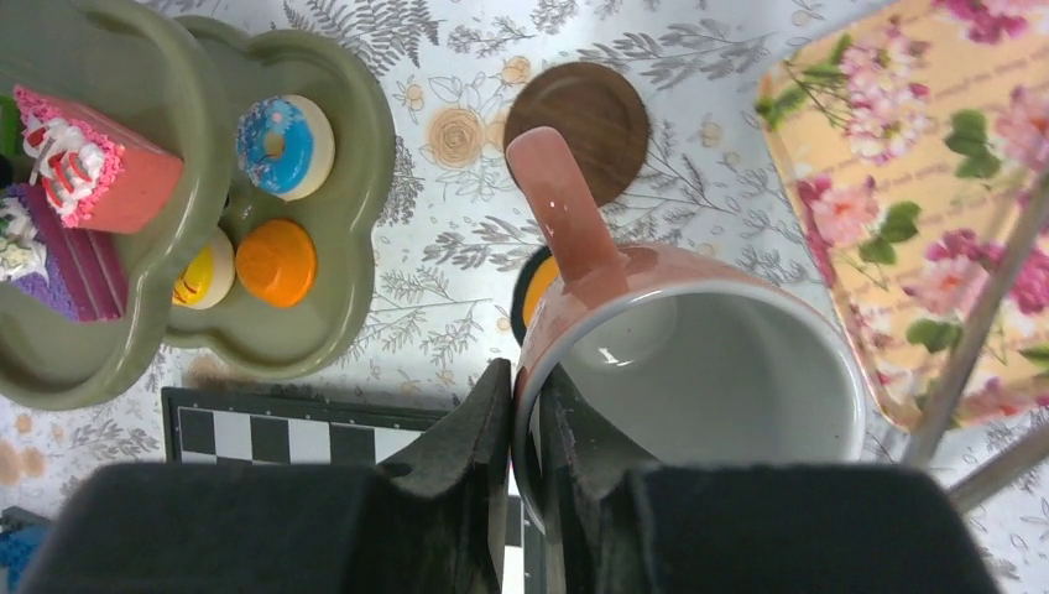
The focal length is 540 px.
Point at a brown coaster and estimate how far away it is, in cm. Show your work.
Location: (580, 99)
Opposite edges: (525, 89), (643, 160)
Span in the image = sqrt((643 - 525)^2 + (160 - 89)^2) = 138 px
True span: about 8.7 cm
Distance = focal length * true span / span in the image = 540 * 8.7 / 138 = 34.0 cm
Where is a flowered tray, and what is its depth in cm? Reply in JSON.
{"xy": [901, 105], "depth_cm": 27.6}
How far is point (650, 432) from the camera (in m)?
0.181
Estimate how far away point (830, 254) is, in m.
0.292
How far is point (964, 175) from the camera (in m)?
0.270
